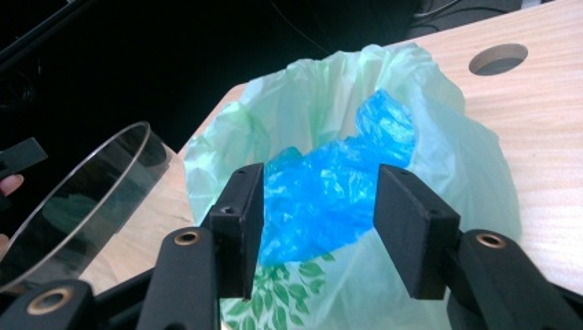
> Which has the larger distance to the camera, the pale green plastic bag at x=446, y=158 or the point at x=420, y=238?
The pale green plastic bag at x=446, y=158.
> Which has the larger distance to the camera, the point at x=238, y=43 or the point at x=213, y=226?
The point at x=238, y=43.
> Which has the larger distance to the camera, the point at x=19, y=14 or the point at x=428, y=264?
The point at x=19, y=14.
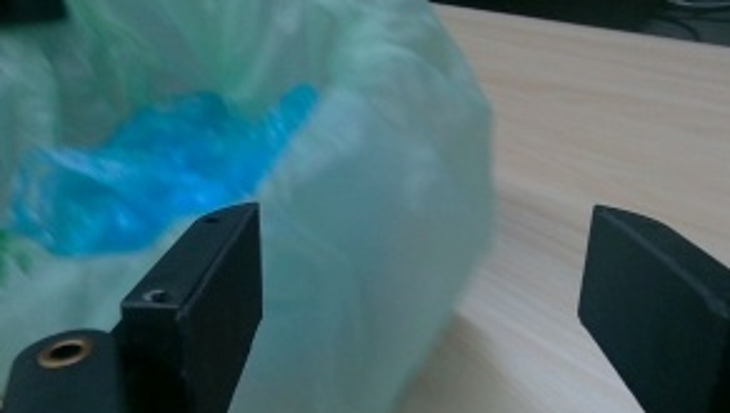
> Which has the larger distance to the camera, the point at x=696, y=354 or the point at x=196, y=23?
The point at x=196, y=23.
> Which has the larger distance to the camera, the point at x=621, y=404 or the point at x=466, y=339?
The point at x=466, y=339.
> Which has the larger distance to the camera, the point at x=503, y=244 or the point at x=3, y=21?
The point at x=503, y=244.
